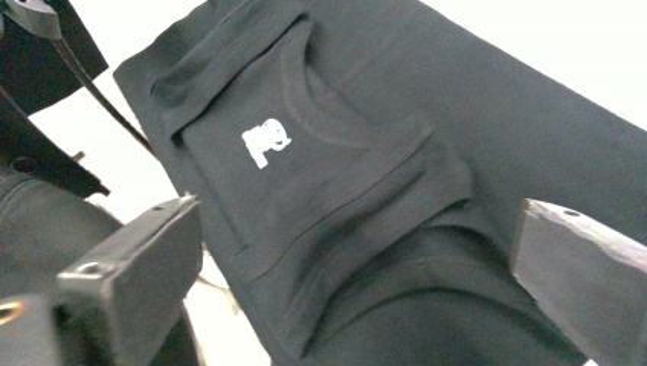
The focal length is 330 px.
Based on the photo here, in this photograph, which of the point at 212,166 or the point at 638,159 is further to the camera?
the point at 212,166

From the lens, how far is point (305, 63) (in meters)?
0.217

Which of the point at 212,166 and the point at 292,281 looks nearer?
the point at 292,281

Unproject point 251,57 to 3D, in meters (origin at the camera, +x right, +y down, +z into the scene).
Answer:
(-0.047, -0.082, 0.216)

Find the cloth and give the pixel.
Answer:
(426,115)

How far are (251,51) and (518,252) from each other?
0.636 feet

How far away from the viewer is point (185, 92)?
226mm

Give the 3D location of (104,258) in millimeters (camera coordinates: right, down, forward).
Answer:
(-39, 14, 59)

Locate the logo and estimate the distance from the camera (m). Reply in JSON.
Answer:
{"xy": [264, 142], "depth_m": 0.203}

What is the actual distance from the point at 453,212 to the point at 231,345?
167 mm

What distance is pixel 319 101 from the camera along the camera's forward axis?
203mm

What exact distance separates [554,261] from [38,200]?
1.127ft

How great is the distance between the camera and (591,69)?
18.2 centimetres

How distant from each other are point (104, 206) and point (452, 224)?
1.034 ft

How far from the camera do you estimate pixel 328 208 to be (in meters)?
0.171

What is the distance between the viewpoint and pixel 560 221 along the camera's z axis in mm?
76

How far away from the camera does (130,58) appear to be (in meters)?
0.291

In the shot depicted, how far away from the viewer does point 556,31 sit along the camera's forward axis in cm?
19.6

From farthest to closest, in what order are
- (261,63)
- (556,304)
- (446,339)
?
(261,63) → (446,339) → (556,304)
